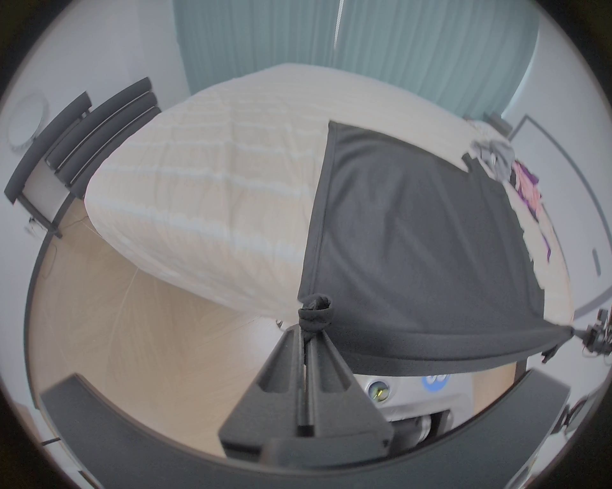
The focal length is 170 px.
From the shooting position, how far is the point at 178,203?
17.6 cm

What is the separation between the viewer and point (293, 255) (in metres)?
0.167

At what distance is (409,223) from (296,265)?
15.2cm

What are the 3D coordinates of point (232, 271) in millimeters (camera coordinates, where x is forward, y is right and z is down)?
(173, -81, 29)

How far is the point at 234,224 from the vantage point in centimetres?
17.2

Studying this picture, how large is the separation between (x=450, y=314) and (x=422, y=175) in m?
0.235

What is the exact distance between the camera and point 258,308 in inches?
10.05

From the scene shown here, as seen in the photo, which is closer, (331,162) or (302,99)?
(331,162)

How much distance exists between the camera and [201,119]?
28.0 centimetres

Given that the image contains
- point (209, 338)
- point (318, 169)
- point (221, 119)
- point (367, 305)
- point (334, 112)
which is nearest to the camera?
point (367, 305)

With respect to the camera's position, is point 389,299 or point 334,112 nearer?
point 389,299

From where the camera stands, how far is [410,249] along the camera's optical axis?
17.4 centimetres

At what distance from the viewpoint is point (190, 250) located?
171 millimetres

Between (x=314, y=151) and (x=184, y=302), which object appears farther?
(x=184, y=302)

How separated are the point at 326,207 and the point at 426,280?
144 millimetres

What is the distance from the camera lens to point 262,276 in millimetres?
169

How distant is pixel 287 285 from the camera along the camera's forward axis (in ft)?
0.555

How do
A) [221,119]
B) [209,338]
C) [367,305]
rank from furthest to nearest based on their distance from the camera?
[209,338] → [221,119] → [367,305]

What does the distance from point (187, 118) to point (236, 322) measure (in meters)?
0.599

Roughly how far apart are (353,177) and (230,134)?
229 millimetres

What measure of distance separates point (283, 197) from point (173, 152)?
0.757 ft

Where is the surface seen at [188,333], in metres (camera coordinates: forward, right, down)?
(0.454, -0.399, 0.304)

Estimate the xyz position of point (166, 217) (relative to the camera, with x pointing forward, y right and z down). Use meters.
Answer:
(0.170, -0.175, -0.034)
